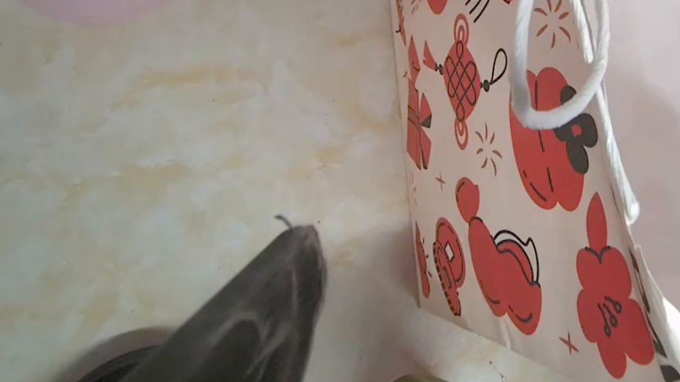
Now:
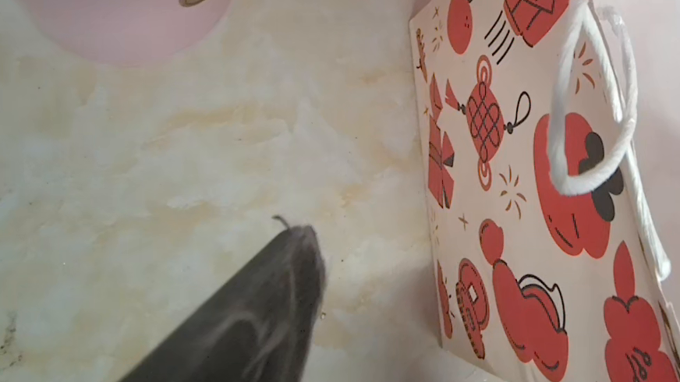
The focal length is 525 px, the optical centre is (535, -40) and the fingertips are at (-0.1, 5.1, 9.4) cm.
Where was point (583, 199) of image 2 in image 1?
[557, 152]
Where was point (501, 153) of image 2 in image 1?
[477, 112]
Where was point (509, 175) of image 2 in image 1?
[485, 133]
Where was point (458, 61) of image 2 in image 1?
[436, 21]
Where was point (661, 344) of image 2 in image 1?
[632, 292]
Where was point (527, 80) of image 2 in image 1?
[504, 37]
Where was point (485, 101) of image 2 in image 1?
[462, 60]
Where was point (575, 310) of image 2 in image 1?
[549, 263]
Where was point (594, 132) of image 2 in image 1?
[568, 85]
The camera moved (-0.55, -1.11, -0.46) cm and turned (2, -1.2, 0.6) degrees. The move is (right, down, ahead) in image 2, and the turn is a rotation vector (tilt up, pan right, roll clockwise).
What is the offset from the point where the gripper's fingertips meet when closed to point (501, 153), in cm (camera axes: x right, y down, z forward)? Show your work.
In image 1: (477, 112)
Lens distortion: small, but non-square pixels can throw off triangulation
Depth by eye ≈ 26.7 cm
Right of the camera ≈ -1.7 cm
Down from the camera ≈ 9.2 cm
Offset = (right, down, depth) - fingertips = (-1.7, 9.2, 26.7) - (-0.1, 5.1, 9.4) = (-1.6, 4.1, 17.3) cm
Between the fingers? no
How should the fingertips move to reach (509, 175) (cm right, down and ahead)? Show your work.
In image 1: (485, 133)
Lens distortion: small, but non-square pixels can throw off triangulation
Depth by eye ≈ 26.1 cm
Right of the camera ≈ -1.3 cm
Down from the camera ≈ 10.0 cm
Offset = (right, down, depth) - fingertips = (-1.3, 10.0, 26.1) - (-0.1, 5.1, 9.4) = (-1.2, 4.9, 16.7) cm
Between the fingers? no
